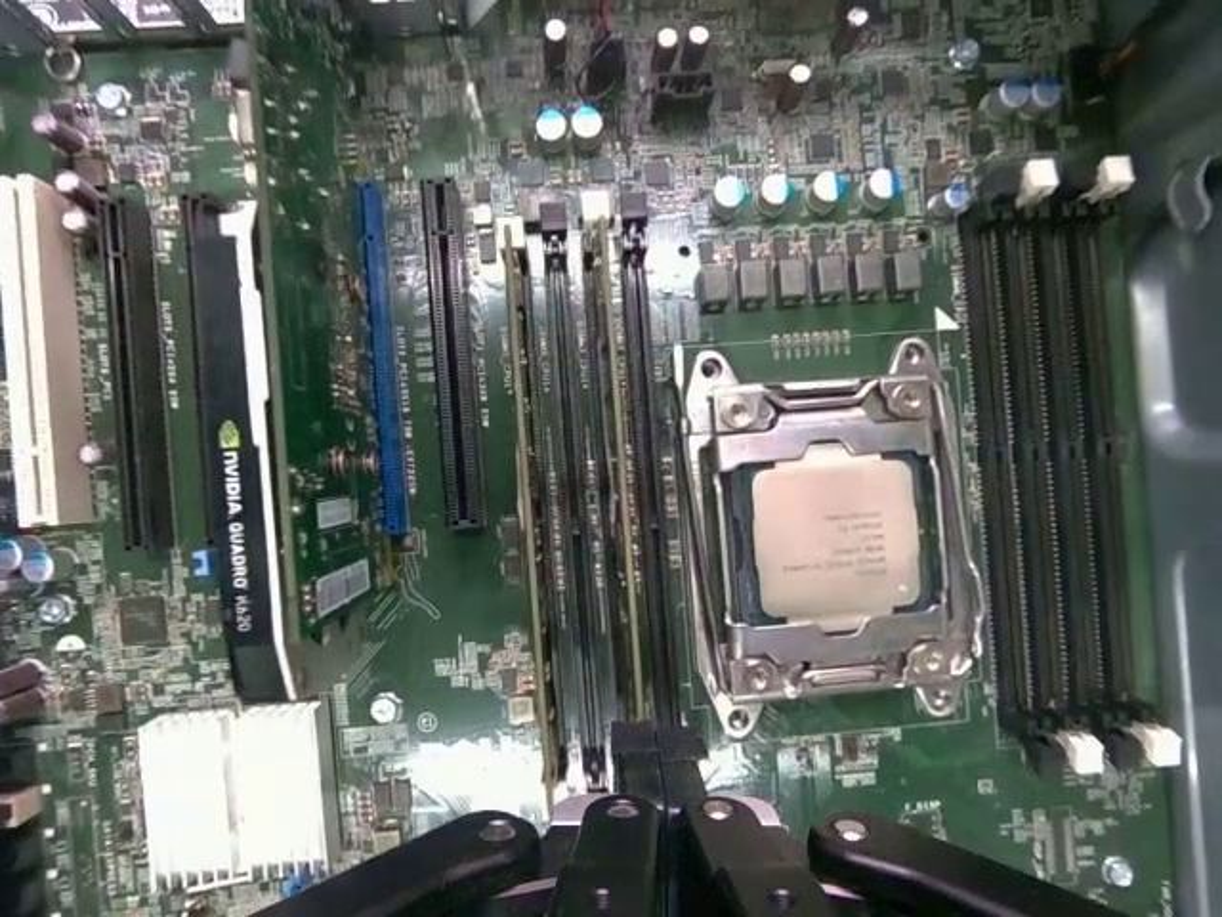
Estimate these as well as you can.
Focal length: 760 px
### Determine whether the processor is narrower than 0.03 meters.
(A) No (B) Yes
A

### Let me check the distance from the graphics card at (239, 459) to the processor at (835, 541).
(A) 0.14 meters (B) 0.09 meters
A

